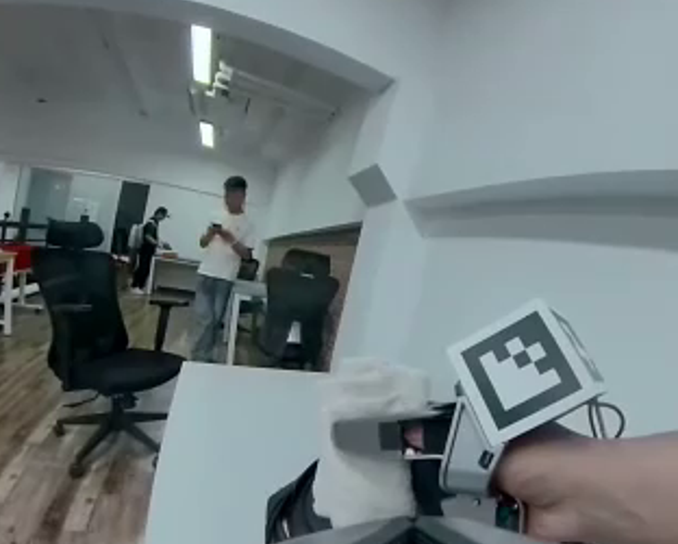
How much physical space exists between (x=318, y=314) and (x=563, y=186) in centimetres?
188.9

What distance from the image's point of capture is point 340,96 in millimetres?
3783

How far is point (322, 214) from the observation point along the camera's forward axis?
3.30m

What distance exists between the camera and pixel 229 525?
0.29 m

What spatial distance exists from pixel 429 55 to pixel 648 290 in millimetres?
1720

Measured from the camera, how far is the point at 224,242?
2903 millimetres

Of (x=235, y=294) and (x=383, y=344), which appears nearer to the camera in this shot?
(x=383, y=344)

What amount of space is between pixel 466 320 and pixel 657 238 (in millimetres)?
782

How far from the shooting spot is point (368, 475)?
22.4 centimetres

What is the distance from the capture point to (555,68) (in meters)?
0.97

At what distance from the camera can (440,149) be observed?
152.0 centimetres

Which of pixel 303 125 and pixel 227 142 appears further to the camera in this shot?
pixel 227 142

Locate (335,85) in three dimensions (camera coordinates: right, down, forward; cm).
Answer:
(-9.4, -211.7, 373.7)

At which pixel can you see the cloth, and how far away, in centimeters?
[372, 477], 22.3 centimeters

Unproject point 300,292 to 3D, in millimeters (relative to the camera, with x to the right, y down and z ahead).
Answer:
(-270, 141, 2375)

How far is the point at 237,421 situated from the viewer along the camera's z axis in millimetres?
541

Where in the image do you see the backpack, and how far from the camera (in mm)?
[294,508], 299 mm

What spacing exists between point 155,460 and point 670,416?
6.708 ft

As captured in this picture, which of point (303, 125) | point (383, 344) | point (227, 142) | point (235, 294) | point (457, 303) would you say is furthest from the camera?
point (227, 142)
